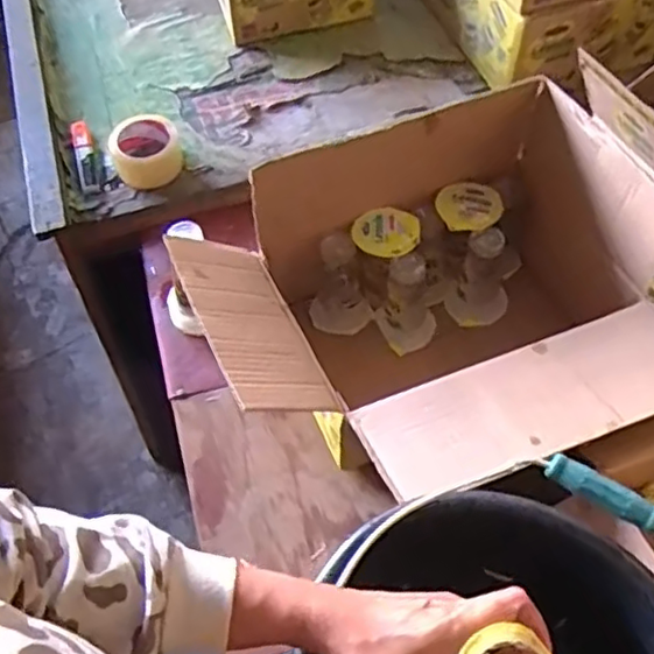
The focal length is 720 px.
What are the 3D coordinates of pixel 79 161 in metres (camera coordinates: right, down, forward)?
(-0.354, -0.237, 1.000)

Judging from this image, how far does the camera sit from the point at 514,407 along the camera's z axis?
67.4 centimetres

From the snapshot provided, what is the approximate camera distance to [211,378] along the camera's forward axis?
0.85m

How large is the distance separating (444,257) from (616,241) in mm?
188

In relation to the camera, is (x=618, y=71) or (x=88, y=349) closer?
(x=618, y=71)

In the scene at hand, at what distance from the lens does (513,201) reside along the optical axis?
3.061ft

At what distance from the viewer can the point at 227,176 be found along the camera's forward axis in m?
0.99

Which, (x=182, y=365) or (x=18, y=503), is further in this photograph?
(x=182, y=365)

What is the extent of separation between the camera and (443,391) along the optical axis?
69.3cm

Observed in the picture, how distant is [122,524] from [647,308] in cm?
55.6

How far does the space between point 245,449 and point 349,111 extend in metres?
0.53

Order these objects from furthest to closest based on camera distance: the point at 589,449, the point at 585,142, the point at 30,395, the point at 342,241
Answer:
the point at 30,395, the point at 342,241, the point at 585,142, the point at 589,449

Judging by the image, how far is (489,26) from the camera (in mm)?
1043

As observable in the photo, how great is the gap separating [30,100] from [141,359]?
42.3 cm

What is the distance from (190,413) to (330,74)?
0.59m

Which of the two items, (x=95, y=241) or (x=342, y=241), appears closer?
(x=342, y=241)

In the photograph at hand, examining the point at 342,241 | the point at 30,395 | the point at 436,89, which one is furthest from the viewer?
the point at 30,395

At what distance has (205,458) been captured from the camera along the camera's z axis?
80.5cm

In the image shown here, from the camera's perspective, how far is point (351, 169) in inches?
30.35

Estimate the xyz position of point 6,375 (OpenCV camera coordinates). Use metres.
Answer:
(-0.744, 0.114, 1.614)

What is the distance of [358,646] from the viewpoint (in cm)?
42.4

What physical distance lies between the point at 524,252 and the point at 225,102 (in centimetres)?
48.2

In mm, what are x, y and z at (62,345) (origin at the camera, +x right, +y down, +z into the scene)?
(-620, 44, 1640)
